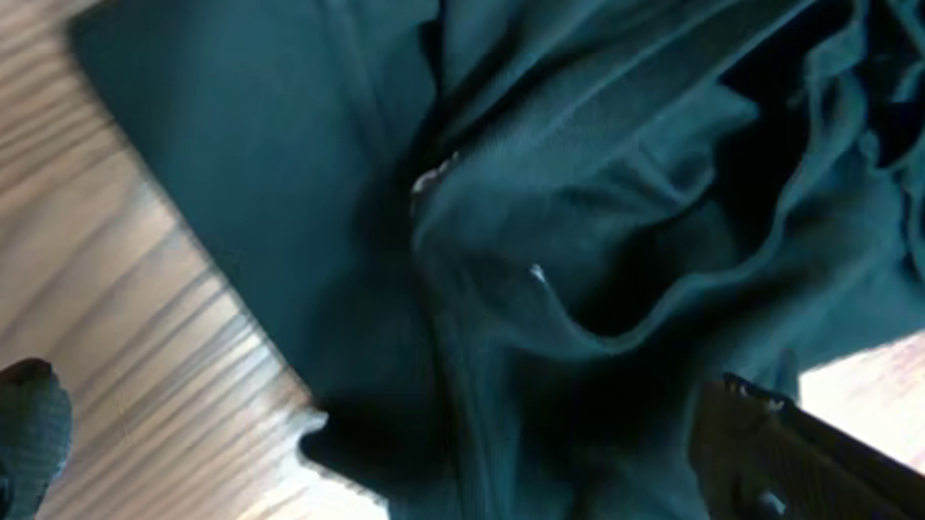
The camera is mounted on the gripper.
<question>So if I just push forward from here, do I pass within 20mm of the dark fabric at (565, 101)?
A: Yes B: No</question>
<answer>B</answer>
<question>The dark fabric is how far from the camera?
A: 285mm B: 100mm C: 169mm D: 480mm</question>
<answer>C</answer>
